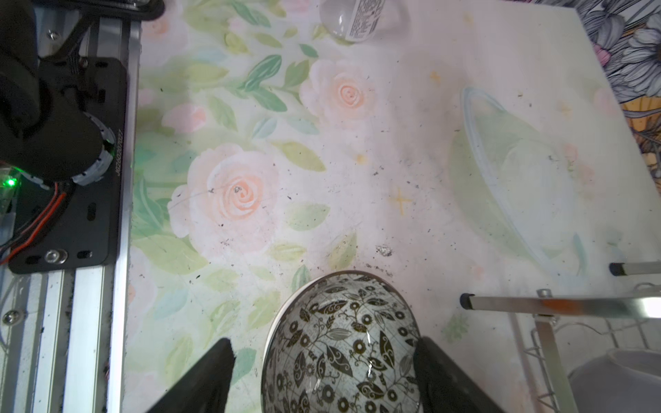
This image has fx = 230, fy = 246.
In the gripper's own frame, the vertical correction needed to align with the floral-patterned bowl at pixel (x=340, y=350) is 9.5 cm down.
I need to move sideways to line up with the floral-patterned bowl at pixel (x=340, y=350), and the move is 1.6 cm to the right.
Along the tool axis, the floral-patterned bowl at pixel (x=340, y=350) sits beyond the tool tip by 6.7 cm.
